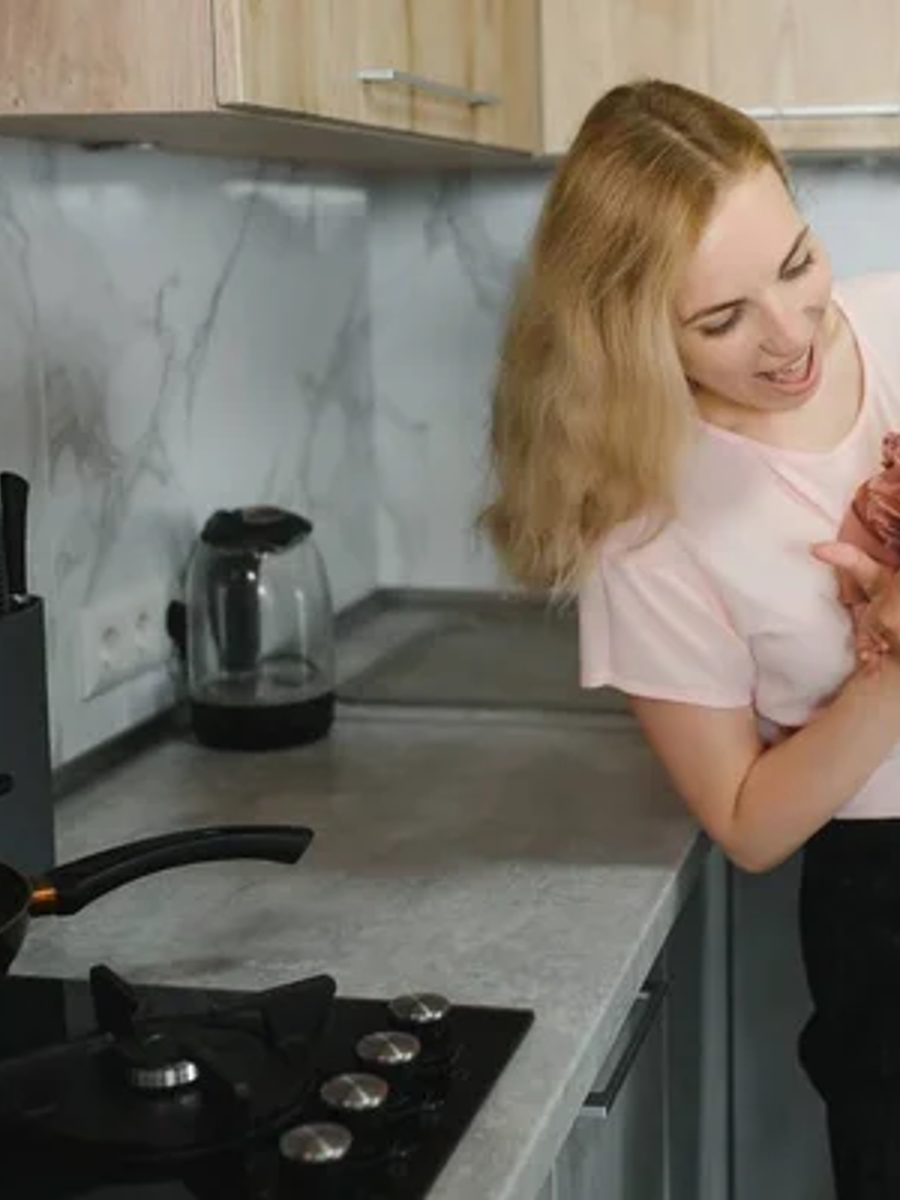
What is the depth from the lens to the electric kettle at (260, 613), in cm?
195.1
